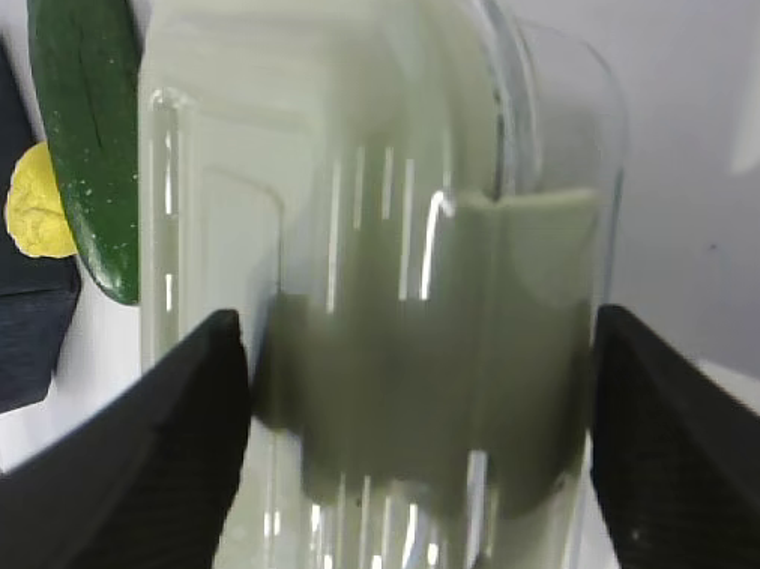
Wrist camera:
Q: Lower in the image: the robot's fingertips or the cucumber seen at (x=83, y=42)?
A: the robot's fingertips
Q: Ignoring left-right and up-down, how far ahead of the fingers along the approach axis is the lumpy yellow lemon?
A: 0.196 meters
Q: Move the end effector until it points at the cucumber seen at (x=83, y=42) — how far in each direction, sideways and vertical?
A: 0.126 meters to the left, 0.011 meters up
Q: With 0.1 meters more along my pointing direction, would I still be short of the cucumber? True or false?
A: true
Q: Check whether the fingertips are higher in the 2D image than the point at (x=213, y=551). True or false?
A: true
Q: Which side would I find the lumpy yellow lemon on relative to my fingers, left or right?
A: left
